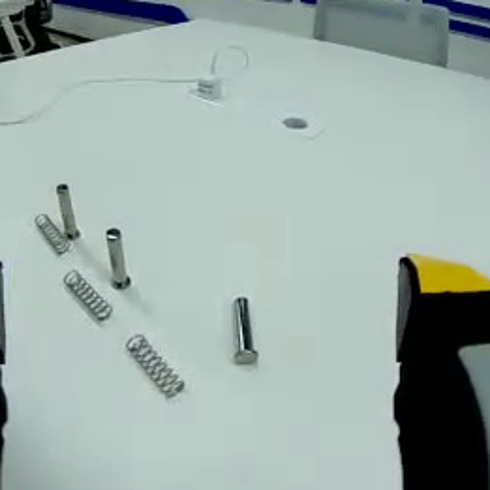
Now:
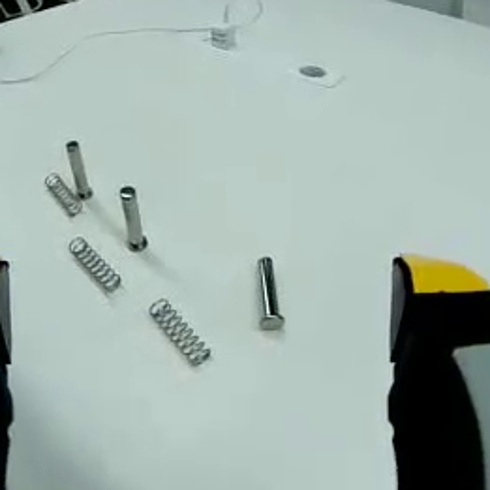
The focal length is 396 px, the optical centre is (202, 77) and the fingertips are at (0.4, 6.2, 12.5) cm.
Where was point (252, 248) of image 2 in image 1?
[228, 286]
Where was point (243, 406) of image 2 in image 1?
[216, 433]
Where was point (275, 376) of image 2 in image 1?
[250, 404]
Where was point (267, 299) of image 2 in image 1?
[242, 335]
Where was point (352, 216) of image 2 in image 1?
[328, 257]
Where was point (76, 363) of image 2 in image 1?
[58, 388]
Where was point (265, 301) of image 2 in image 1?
[240, 337]
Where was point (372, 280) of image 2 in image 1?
[350, 313]
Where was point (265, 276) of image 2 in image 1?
[241, 314]
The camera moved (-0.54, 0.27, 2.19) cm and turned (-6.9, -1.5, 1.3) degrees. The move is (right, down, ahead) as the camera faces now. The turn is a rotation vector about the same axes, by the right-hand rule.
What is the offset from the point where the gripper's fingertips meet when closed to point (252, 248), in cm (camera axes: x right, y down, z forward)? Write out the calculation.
Match in image 1: (228, 286)
Lens distortion: too large to triangulate
Depth ≈ 28.9 cm
Right of the camera ≈ 4.0 cm
Down from the camera ≈ 13.4 cm
Offset = (right, down, depth) - fingertips = (4.0, 13.4, 28.9) - (0.4, 6.2, 12.5) = (3.6, 7.2, 16.4) cm
Would closing now pinch that exact spot? no
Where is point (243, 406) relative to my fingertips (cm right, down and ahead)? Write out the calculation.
Match in image 1: (216, 433)
Lens distortion: too large to triangulate
Depth ≈ 17.0 cm
Right of the camera ≈ 2.4 cm
Down from the camera ≈ 19.0 cm
Offset = (right, down, depth) - fingertips = (2.4, 19.0, 17.0) - (0.4, 6.2, 12.5) = (2.0, 12.8, 4.5) cm
Would closing now pinch that exact spot? no
